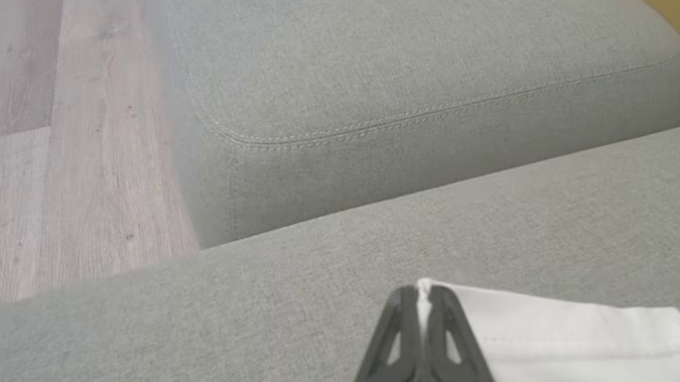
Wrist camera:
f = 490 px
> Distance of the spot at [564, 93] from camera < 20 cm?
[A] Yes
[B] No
[B]
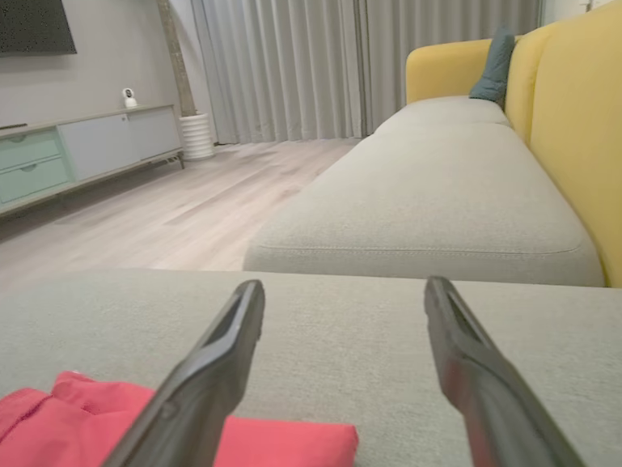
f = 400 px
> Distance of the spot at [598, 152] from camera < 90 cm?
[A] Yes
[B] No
[A]
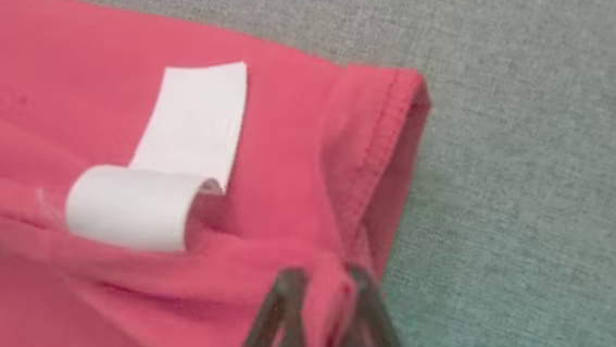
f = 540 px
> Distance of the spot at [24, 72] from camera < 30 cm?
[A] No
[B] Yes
[B]
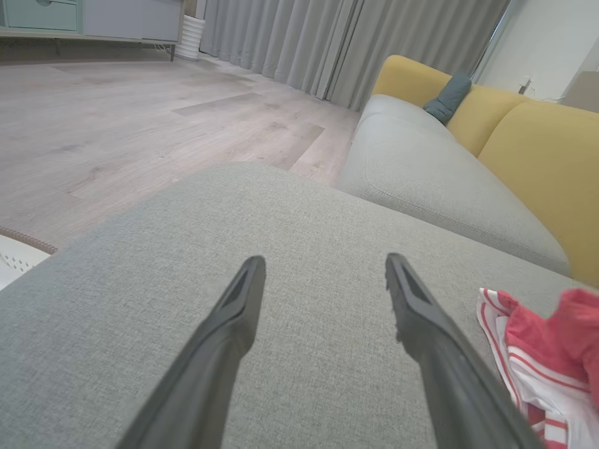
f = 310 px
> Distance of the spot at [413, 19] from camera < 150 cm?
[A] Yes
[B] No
[B]
